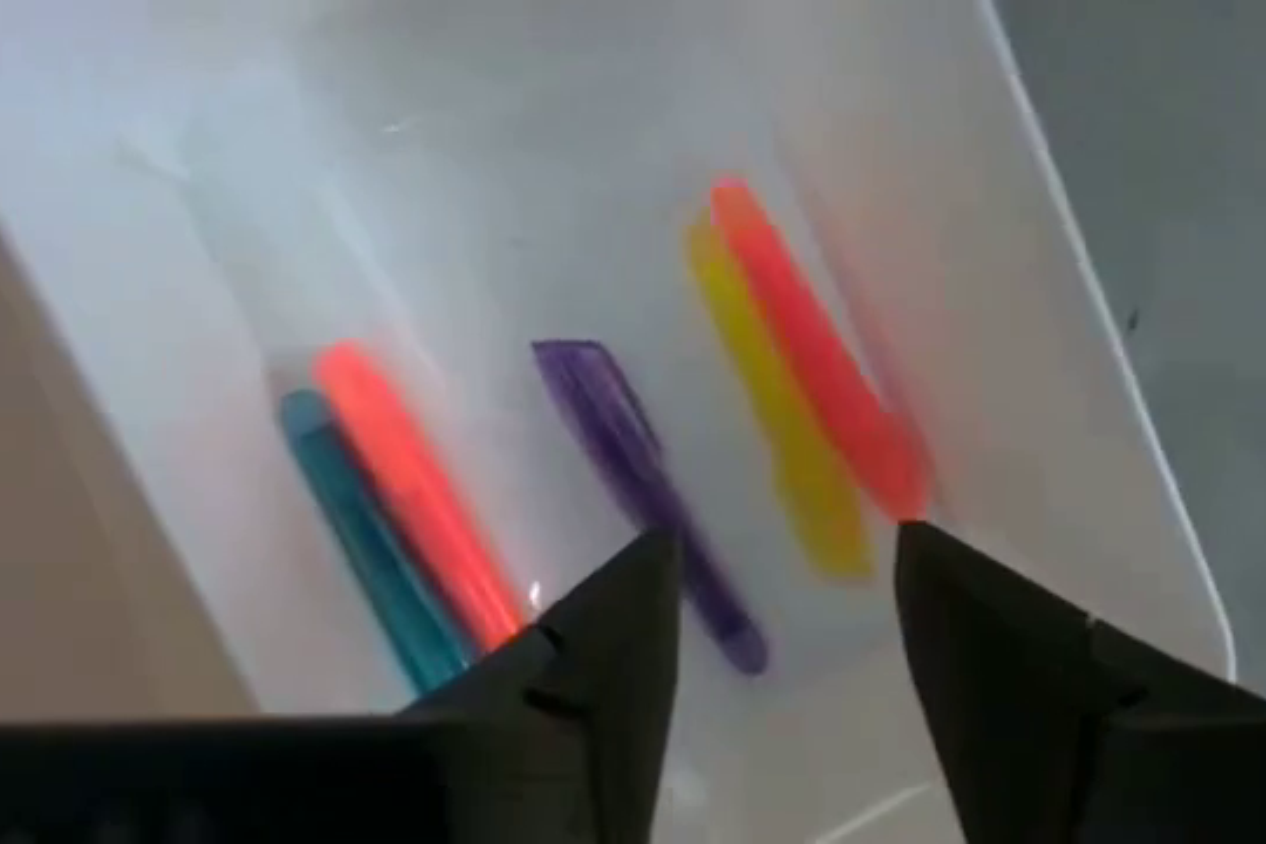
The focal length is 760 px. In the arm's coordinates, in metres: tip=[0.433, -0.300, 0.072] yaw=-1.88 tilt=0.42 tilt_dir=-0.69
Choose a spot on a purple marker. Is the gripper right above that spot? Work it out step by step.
Purple marker: at (594, 395)
Spot straight below the gripper: (720, 512)
Gap right in the image ≈ -0.028 m
Gap up in the image ≈ 0.027 m
Image right, in the arm's axes = (cos(yaw), sin(yaw)) = (cos(-1.88), sin(-1.88)) = (-0.304, -0.953)
Image up, in the arm's axes = (-sin(yaw), cos(yaw)) = (0.953, -0.304)
Move = gap right × image right + gap up × image up = -0.028 × (-0.304, -0.953) + 0.027 × (0.953, -0.304) = (0.034, 0.018) m
New position = tip + move = (0.433, -0.300) + (0.034, 0.018) = (0.467, -0.282) m
Distance to move = √(0.034² + 0.018²) = 0.038 m
Lined up (within 0.02 m)? 0.038 ≥ 0.02, so no
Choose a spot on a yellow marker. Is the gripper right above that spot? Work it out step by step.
Yellow marker: at (817, 491)
Spot straight below the gripper: (720, 512)
Gap right in the image ≈ 0.023 m
Gap up in the image ≈ 0.005 m
Image right, in the arm's axes = (cos(yaw), sin(yaw)) = (cos(-1.88), sin(-1.88)) = (-0.304, -0.953)
Image up, in the arm's axes = (-sin(yaw), cos(yaw)) = (0.953, -0.304)
Move = gap right × image right + gap up × image up = 0.023 × (-0.304, -0.953) + 0.005 × (0.953, -0.304) = (-0.002, -0.023) m
New position = tip + move = (0.433, -0.300) + (-0.002, -0.023) = (0.431, -0.323) m
Distance to move = √((-0.002)² + (-0.023)²) = 0.023 m
Lined up (within 0.02 m)? 0.023 ≥ 0.02, so no
